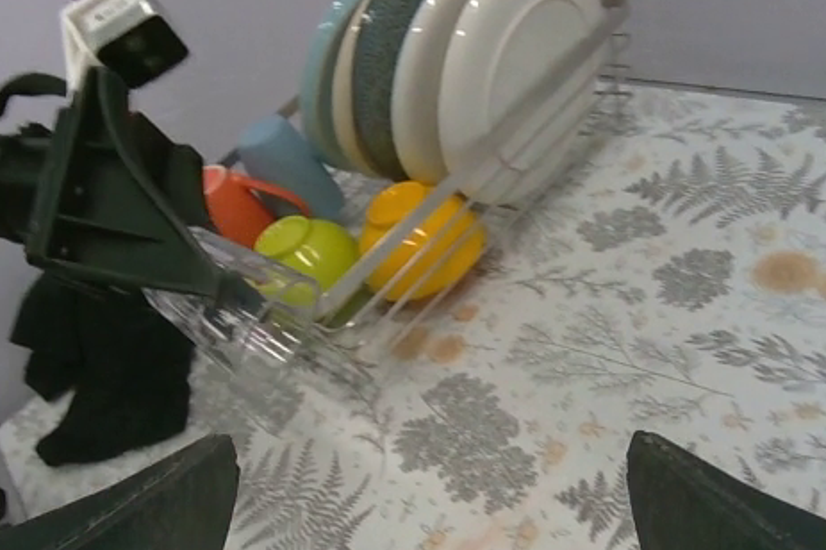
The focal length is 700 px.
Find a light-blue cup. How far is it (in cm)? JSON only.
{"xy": [277, 154], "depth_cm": 65.5}
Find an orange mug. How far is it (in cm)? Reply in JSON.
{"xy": [236, 209], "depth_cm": 63.9}
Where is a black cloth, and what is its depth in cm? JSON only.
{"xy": [102, 343], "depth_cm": 69.9}
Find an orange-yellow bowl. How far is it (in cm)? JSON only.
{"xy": [450, 236], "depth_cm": 55.7}
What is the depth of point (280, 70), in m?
0.855
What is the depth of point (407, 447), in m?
0.509
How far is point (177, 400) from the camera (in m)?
0.644
